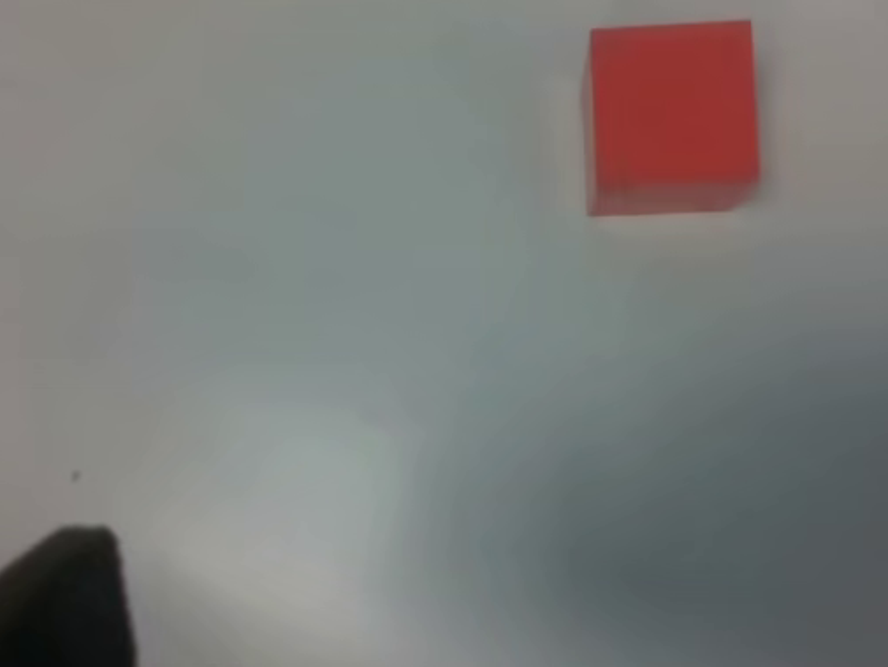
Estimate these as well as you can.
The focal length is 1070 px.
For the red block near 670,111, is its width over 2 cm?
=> Yes.
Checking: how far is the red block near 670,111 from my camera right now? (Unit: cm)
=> About 26.7 cm.
